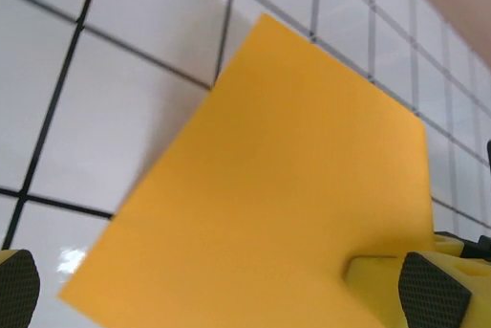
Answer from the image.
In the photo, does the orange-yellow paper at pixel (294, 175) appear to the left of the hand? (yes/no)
no
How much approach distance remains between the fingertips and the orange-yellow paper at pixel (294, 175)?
I'd say 10.3 centimeters.
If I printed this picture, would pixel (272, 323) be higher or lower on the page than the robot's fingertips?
In the picture, pixel (272, 323) appears lower than the robot's fingertips.
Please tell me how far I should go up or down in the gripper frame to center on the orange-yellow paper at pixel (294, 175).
The gripper should go 4.0 centimeters down.
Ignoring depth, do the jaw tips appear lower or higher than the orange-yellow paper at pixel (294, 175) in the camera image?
The jaw tips are lower in the camera image.
